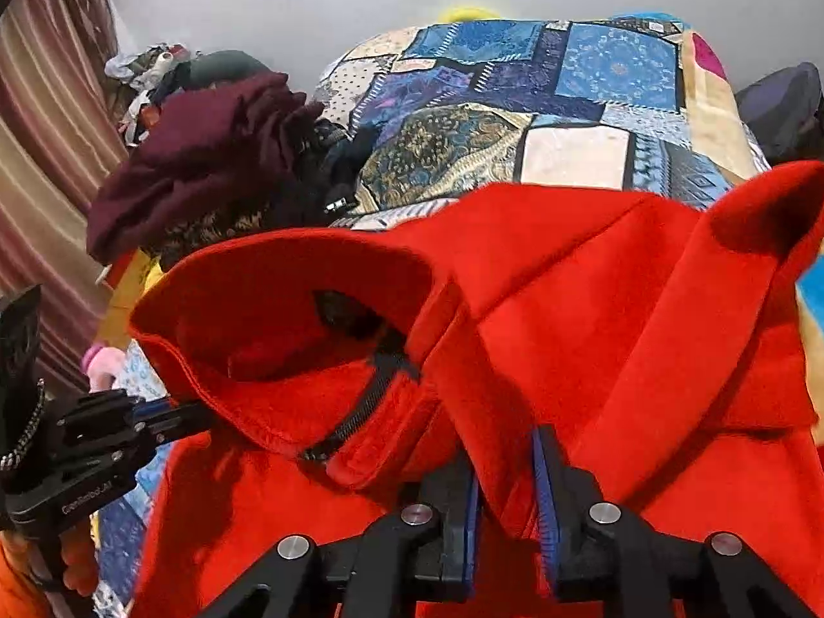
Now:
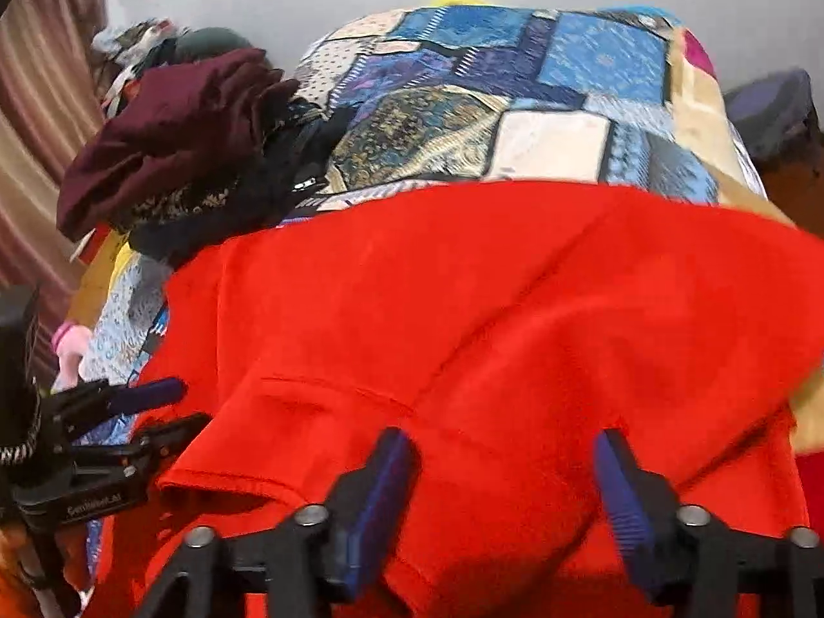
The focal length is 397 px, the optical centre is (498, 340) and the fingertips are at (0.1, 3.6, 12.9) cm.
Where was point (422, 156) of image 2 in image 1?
[452, 175]
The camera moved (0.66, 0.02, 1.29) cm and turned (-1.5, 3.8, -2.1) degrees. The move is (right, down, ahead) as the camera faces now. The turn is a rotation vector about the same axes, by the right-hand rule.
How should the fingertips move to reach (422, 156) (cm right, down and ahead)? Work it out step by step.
Same point in image 1: (452, 175)
Lens distortion: too large to triangulate
Estimated depth ≈ 30.1 cm
Right of the camera ≈ -6.3 cm
Down from the camera ≈ -15.2 cm
From the fingertips = (right, down, depth) - fingertips = (-6.3, -15.2, 30.1) - (0.1, 3.6, 12.9) = (-6.4, -18.8, 17.2) cm
Between the fingers? no
